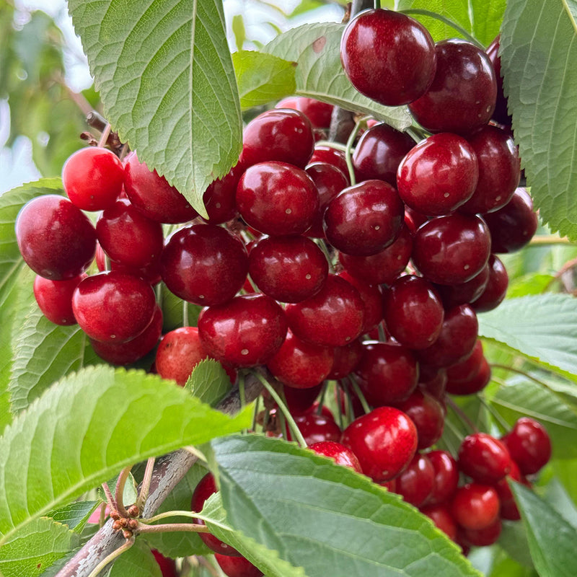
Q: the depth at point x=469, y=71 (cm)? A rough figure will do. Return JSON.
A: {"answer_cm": 25}
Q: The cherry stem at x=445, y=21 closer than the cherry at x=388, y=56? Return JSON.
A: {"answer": false}
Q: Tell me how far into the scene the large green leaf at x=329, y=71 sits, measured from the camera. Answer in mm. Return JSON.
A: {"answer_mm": 296}
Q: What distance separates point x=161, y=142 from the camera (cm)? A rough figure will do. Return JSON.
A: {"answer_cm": 24}
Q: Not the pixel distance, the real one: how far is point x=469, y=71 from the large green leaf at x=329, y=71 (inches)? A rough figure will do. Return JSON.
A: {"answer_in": 2}
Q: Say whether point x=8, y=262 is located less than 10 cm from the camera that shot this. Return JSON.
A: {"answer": false}
